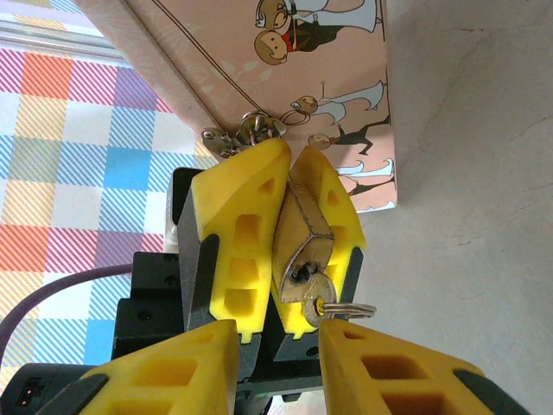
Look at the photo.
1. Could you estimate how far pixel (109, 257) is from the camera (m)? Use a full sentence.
The z-distance from the camera to pixel (109, 257) is 0.679 m.
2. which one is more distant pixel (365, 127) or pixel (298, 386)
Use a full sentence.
Of pixel (365, 127) and pixel (298, 386), the camera is farther from pixel (365, 127).
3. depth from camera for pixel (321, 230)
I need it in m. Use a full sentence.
The estimated depth of pixel (321, 230) from the camera is 0.095 m.
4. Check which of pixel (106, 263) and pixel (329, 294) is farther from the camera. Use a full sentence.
Of the two, pixel (106, 263) and pixel (329, 294), the farther is pixel (106, 263).
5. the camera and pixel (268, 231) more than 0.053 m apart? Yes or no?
Yes.
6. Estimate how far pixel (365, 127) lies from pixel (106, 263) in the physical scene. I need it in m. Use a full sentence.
The distance of pixel (106, 263) from pixel (365, 127) is about 0.660 m.
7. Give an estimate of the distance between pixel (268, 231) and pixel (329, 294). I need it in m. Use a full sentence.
The segment joining pixel (268, 231) and pixel (329, 294) has a length of 0.027 m.
